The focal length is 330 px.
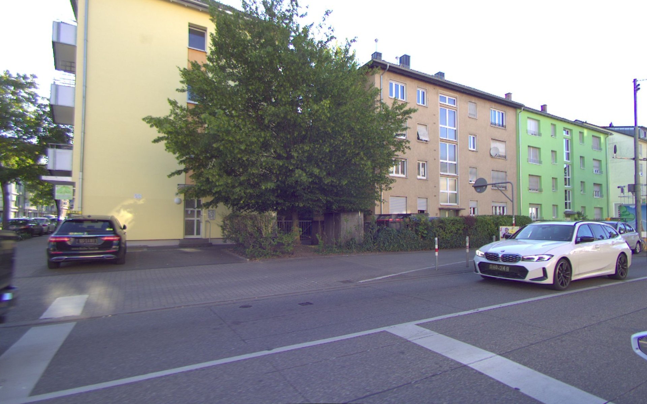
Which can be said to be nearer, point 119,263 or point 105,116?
point 119,263

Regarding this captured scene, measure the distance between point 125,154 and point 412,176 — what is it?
18.5 meters

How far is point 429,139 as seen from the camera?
26049mm

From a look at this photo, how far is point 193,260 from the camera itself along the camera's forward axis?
10568 millimetres

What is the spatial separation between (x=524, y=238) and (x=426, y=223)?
7.56 meters

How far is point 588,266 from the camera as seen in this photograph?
7719 millimetres

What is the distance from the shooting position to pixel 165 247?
545 inches

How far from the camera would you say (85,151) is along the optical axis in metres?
14.9

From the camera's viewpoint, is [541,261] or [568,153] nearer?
[541,261]

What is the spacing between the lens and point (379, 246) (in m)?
14.0

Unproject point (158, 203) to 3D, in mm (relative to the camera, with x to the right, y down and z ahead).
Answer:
(-8220, -34, 16271)

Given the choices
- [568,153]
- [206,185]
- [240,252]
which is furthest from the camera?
[568,153]

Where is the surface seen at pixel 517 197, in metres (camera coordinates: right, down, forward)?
(18.16, -0.65, 31.41)

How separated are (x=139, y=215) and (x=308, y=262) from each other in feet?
33.0

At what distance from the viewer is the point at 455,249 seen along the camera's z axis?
1504 centimetres

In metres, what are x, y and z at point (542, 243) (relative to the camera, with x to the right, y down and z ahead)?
(4.87, 0.84, 7.47)

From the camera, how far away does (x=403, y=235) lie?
14593mm

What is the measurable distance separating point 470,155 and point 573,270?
75.7 feet

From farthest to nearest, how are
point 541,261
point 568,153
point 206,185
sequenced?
point 568,153 > point 206,185 > point 541,261

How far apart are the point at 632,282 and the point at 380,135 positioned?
7545 millimetres

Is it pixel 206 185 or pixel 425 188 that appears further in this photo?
pixel 425 188

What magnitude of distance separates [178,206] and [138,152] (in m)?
3.08

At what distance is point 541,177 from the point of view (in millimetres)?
33666
